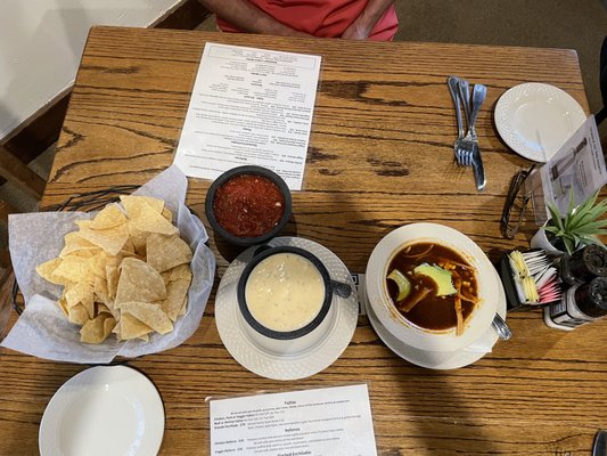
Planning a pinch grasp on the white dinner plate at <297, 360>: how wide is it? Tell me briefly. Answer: 19.3 cm or so.
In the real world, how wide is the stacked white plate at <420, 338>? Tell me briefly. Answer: Maybe 17.8 cm.
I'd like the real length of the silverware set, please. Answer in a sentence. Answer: It's 17.7 cm long.
